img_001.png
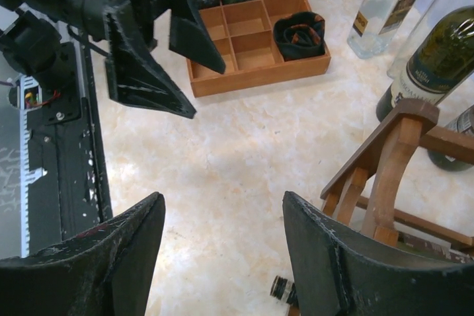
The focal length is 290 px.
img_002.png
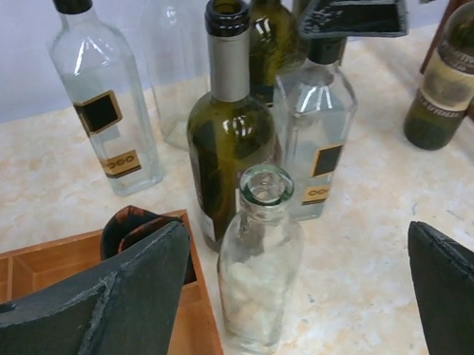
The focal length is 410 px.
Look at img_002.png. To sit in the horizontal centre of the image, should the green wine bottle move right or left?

left

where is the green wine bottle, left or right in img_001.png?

right

